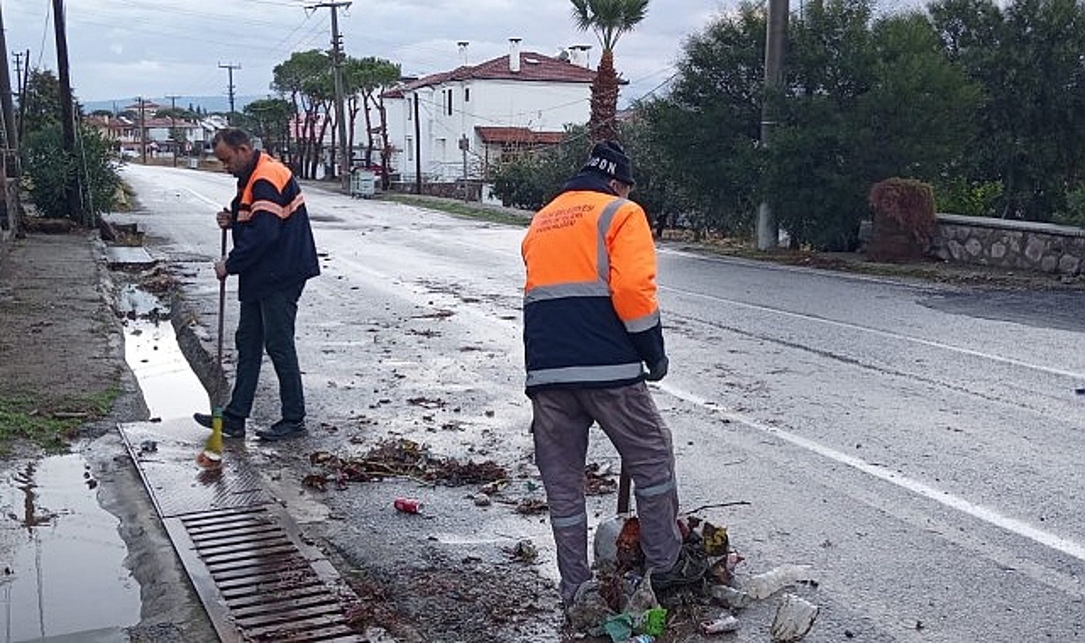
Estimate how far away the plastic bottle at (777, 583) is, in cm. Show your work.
Edges: (745, 591), (811, 569)
Actual size ≈ 29.7 cm
Size in the image = √((811 − 745)² + (591 − 569)²) = 70 px
Focal length ≈ 1160 px
Distance from the camera = focal length × actual size ÷ size in the image = 1160 × 29.7 ÷ 70 = 492.2 cm
